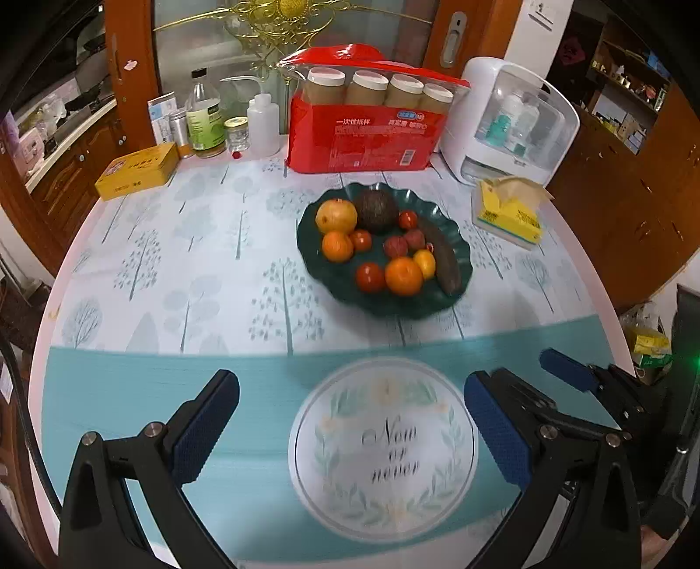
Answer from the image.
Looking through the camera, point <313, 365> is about 277 mm away.
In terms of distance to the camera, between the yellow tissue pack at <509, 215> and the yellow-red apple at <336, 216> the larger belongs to the yellow tissue pack.
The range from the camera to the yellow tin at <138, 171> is 358 mm.
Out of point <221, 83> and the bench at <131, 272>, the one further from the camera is point <221, 83>.
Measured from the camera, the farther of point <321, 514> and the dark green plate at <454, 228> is the dark green plate at <454, 228>.
